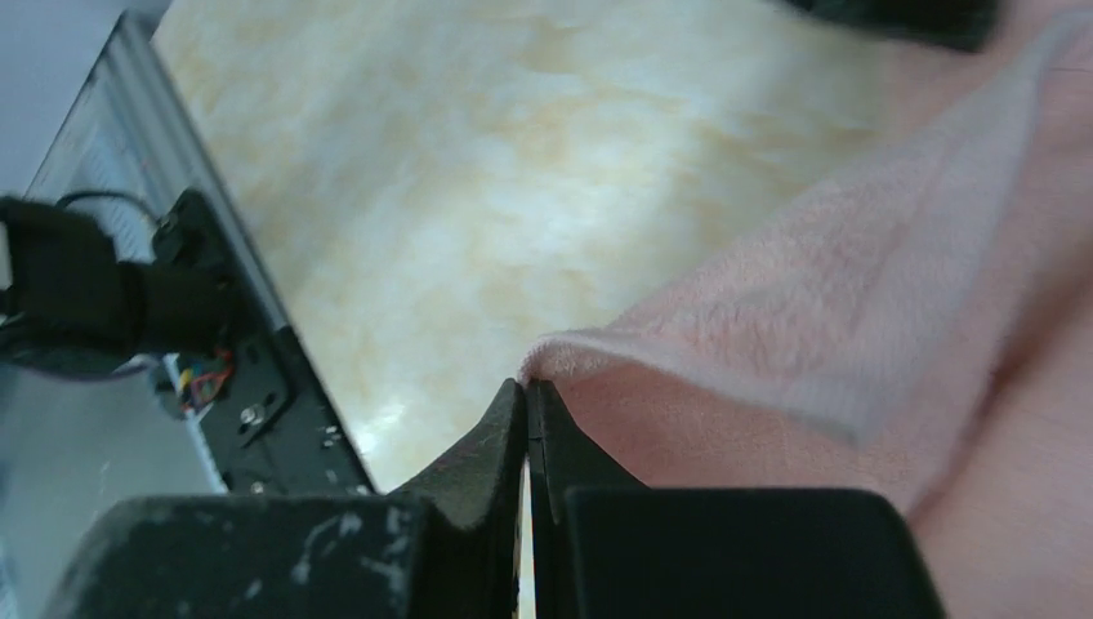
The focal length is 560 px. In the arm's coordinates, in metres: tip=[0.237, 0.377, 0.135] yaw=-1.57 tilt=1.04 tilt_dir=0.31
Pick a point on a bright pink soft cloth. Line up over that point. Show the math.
Bright pink soft cloth: at (862, 357)
Where the gripper would land: (626, 383)
Error right in the picture ~ 0.082 m
Error up in the picture ~ 0.010 m
Picture right, in the arm's axes = (cos(yaw), sin(yaw)) = (cos(-1.57), sin(-1.57)) = (0.001, -1.000)
Picture up, in the arm's axes = (-sin(yaw), cos(yaw)) = (1.000, 0.001)
Move = error right * picture right + error up * picture up = 0.082 * (0.001, -1.000) + 0.010 * (1.000, 0.001) = (0.010, -0.082) m
New position = tip + move = (0.237, 0.377) + (0.010, -0.082) = (0.247, 0.295) m
Length of the move = sqrt(0.010**2 + (-0.082)**2) = 0.083 m
Lined up already (within 0.02 m)? 0.083 >= 0.02, so no
